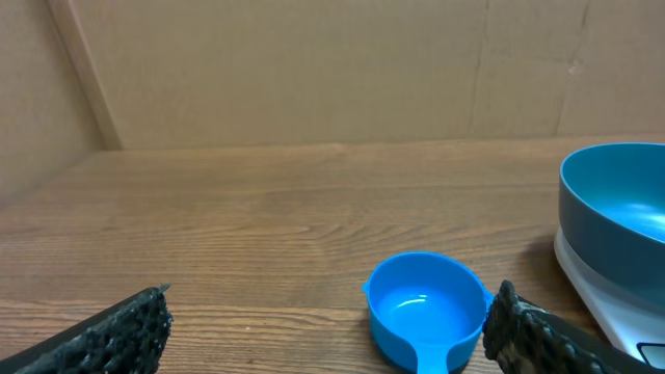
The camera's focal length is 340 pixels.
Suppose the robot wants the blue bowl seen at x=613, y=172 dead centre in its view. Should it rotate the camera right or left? right
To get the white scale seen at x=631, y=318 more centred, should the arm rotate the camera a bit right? yes
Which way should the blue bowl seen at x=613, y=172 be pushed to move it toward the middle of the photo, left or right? left
